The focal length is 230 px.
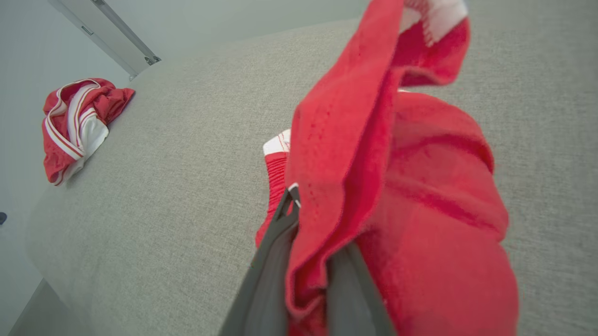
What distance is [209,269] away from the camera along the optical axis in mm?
192

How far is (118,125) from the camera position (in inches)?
16.18

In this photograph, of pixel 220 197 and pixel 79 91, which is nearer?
pixel 220 197

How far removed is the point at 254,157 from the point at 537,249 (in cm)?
21.4

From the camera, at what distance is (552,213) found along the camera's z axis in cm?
12.4

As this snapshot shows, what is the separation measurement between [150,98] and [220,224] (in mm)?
329

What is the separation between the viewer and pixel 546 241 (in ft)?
0.392

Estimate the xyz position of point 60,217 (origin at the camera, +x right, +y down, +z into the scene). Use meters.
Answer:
(-0.371, 0.080, 0.345)

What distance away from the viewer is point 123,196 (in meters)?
0.291

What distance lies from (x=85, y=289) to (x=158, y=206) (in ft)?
0.433

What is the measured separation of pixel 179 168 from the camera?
268 millimetres

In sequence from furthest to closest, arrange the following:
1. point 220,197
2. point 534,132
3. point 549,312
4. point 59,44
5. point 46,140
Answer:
point 59,44, point 46,140, point 220,197, point 534,132, point 549,312

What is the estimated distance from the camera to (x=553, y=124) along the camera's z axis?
14.5cm

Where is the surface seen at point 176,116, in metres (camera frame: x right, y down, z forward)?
(-0.177, -0.074, 0.333)

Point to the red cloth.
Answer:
[420,210]

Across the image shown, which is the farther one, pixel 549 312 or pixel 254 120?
pixel 254 120

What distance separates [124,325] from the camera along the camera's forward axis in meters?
0.212

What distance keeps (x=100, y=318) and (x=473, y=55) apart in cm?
44.2
